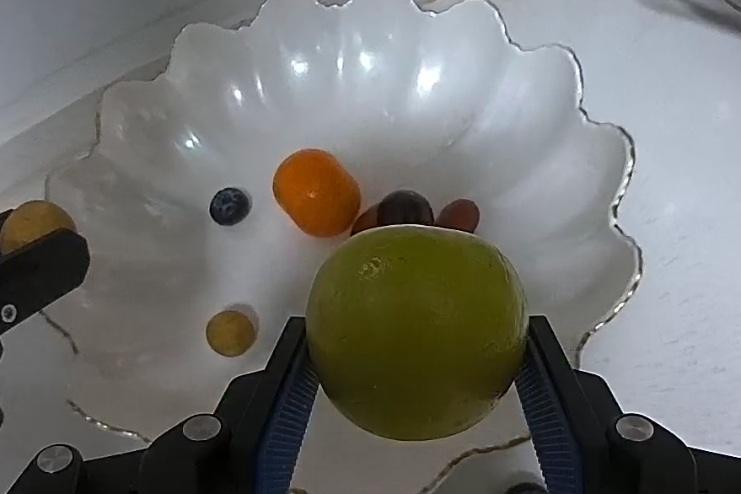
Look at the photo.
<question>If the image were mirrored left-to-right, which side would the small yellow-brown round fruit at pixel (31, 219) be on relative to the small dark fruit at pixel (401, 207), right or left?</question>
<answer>right</answer>
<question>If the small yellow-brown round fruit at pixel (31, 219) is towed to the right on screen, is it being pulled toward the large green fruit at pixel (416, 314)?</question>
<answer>yes</answer>
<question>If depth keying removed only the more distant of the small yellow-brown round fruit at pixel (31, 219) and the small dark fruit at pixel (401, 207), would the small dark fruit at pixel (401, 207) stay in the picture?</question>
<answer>no</answer>
